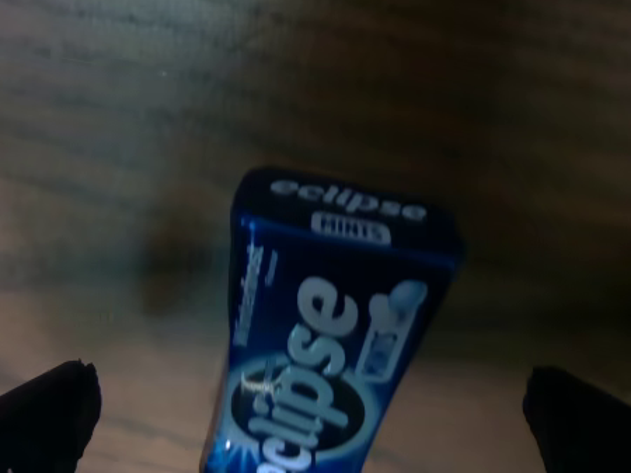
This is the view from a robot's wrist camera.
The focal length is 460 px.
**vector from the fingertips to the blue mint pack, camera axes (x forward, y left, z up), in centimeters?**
(-1.9, -0.3, 0.9)

